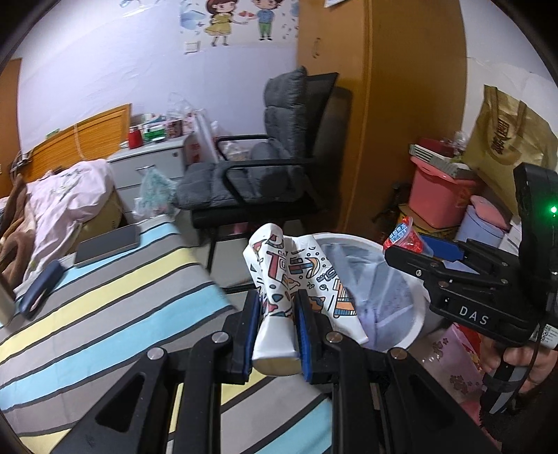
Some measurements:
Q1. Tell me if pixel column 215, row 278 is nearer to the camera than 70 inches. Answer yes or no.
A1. Yes.

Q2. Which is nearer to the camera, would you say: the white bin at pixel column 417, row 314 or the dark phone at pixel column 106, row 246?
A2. The white bin is closer to the camera.

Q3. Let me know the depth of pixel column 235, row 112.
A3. 1128 millimeters or so.

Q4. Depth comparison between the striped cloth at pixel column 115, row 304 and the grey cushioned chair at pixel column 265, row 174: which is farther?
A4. The grey cushioned chair is the farther one.

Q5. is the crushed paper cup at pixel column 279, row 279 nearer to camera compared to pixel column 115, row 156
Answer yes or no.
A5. Yes.

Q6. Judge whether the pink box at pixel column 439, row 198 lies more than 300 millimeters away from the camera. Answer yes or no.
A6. Yes.

